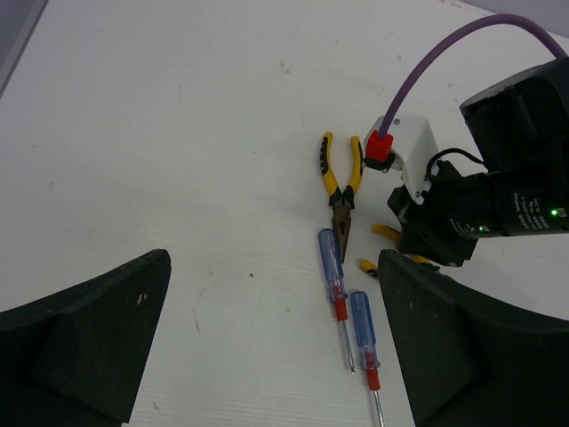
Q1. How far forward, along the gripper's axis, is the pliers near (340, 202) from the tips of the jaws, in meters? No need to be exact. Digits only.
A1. 0.19

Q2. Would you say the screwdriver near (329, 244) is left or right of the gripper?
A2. right

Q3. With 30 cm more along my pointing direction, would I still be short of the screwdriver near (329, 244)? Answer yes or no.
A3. no

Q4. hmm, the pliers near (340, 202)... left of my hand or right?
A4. right

